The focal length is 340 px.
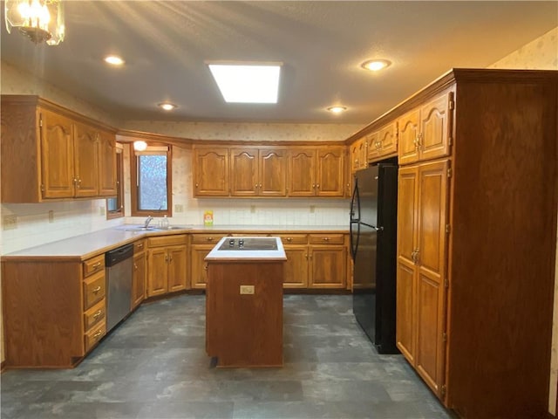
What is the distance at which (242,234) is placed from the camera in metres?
4.60

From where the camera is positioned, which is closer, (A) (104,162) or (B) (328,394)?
(B) (328,394)

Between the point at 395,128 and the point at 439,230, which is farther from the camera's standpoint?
the point at 395,128

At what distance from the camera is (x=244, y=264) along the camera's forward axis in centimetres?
265

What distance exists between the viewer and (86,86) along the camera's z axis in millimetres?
3338

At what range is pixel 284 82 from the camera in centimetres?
317

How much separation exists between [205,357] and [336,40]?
2641 mm

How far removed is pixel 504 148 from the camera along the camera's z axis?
79.5 inches

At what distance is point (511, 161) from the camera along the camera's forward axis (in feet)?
6.64

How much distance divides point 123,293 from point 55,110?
1829 mm

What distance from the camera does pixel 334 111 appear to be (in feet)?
14.1

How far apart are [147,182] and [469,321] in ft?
14.8

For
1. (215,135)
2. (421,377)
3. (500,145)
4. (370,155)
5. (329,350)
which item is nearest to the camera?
(500,145)

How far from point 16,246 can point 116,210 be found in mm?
2085

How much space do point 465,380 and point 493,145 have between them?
1.42 metres

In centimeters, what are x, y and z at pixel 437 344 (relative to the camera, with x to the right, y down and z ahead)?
(101, 86, 217)

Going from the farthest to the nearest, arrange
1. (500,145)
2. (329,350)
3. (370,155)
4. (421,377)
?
(370,155) > (329,350) > (421,377) > (500,145)

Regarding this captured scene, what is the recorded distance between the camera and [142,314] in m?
3.89

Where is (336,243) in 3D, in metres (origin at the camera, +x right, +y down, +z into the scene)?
(0.79, 0.46, 4.65)

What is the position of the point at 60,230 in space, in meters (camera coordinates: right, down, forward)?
(-2.17, 0.21, 3.39)

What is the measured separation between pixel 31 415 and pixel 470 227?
9.61 ft

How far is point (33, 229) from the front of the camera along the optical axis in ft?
9.77

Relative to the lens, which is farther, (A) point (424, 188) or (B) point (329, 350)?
(B) point (329, 350)
